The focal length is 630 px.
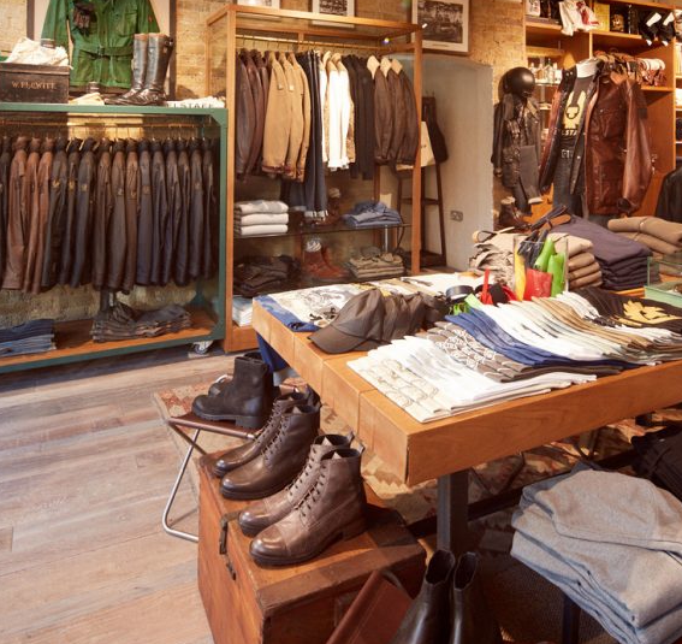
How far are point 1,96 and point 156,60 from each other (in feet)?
3.09

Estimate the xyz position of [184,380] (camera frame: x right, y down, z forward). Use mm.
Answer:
(-918, 345, 3706)

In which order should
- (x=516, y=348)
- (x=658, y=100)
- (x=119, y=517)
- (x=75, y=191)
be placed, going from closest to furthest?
(x=516, y=348), (x=119, y=517), (x=75, y=191), (x=658, y=100)

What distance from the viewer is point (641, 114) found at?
14.8 feet

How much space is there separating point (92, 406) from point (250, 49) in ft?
8.51

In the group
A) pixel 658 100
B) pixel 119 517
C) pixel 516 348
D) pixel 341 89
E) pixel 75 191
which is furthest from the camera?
pixel 658 100

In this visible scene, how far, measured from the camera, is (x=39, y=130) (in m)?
4.03

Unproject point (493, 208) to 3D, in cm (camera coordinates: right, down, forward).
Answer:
(147, -109, 607)

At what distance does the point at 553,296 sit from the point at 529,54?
5.15 metres

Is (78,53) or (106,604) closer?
(106,604)

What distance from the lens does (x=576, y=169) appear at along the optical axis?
4590mm

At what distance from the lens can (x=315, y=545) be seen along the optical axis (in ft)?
4.50

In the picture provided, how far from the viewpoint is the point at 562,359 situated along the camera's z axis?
1434 millimetres

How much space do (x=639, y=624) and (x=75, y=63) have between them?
4.27 m

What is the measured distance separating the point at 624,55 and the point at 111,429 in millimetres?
6011

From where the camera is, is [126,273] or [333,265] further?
[333,265]

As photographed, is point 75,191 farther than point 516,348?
Yes

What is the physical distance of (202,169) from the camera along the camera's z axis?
397cm

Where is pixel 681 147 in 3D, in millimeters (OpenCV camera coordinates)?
(3691, -1893, 6858)

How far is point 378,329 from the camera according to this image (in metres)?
1.66

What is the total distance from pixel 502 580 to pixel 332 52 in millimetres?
4002

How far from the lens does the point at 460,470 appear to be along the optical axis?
129 centimetres

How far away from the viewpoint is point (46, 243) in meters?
3.61
